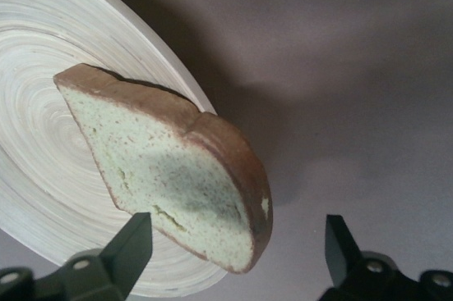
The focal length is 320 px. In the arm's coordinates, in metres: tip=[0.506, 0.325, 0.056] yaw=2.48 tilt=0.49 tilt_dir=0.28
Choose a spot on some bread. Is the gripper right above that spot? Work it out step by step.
Bread: at (175, 162)
Spot straight below the gripper: (241, 224)
Error right in the image: about -0.036 m
Error up in the image: about 0.029 m
Image right, in the arm's axes = (cos(yaw), sin(yaw)) = (cos(2.48), sin(2.48)) = (-0.789, 0.614)
Image up, in the arm's axes = (-sin(yaw), cos(yaw)) = (-0.614, -0.789)
Move = error right * image right + error up * image up = -0.036 * (-0.789, 0.614) + 0.029 * (-0.614, -0.789) = (0.011, -0.045) m
New position = tip + move = (0.506, 0.325) + (0.011, -0.045) = (0.517, 0.280) m
Distance to move = sqrt(0.011^2 + (-0.045)^2) = 0.046 m
Lined up (within 0.02 m)? 0.046 >= 0.02, so no
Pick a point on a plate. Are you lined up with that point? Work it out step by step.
Plate: at (60, 20)
Spot straight below the gripper: (241, 224)
Error right in the image: about -0.121 m
Error up in the image: about 0.088 m
Image right, in the arm's axes = (cos(yaw), sin(yaw)) = (cos(2.48), sin(2.48)) = (-0.789, 0.614)
Image up, in the arm's axes = (-sin(yaw), cos(yaw)) = (-0.614, -0.789)
Move = error right * image right + error up * image up = -0.121 * (-0.789, 0.614) + 0.088 * (-0.614, -0.789) = (0.041, -0.144) m
New position = tip + move = (0.506, 0.325) + (0.041, -0.144) = (0.547, 0.181) m
Distance to move = sqrt(0.041^2 + (-0.144)^2) = 0.150 m
Lined up (within 0.02 m)? 0.150 >= 0.02, so no
